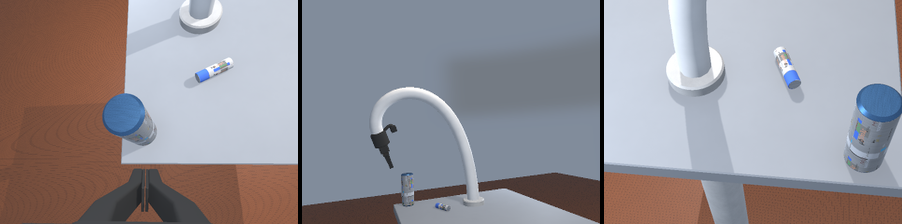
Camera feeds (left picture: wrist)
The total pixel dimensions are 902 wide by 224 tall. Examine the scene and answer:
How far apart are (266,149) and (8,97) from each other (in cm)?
198.6

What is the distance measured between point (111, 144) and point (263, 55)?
1.137 metres

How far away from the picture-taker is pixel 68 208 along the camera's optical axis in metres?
1.204

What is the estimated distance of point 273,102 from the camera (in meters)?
0.303

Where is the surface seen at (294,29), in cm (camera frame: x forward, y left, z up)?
(33.5, -28.9, 16.4)

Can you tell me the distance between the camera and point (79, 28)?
1662mm

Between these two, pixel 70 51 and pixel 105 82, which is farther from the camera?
pixel 70 51

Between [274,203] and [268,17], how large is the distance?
3.703 ft

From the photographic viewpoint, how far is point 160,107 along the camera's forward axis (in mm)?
334

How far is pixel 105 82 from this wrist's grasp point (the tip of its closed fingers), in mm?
1392

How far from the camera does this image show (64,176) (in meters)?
1.273

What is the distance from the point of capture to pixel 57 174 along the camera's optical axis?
4.211ft

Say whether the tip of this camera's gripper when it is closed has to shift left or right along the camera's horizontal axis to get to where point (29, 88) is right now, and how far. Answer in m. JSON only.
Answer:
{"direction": "left", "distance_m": 1.099}

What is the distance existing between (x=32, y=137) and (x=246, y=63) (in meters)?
1.615

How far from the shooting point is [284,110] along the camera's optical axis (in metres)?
0.296

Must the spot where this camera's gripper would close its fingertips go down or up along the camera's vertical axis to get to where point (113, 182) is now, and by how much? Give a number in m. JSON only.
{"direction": "down", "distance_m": 0.446}

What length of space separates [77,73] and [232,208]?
157.1 cm

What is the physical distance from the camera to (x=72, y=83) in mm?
1496

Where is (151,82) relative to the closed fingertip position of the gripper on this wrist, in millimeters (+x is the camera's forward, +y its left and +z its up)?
(213, -8, 117)

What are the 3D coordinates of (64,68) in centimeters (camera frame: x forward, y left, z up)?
(155.4, 78.0, 40.0)

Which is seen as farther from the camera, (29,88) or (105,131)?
(29,88)

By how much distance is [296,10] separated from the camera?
0.346m

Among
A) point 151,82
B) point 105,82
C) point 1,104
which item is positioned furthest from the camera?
point 1,104

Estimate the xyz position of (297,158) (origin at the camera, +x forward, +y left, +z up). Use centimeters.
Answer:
(27.3, -24.1, -7.5)

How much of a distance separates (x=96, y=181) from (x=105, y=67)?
92.6 centimetres

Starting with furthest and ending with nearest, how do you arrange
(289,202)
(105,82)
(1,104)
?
(1,104) → (105,82) → (289,202)
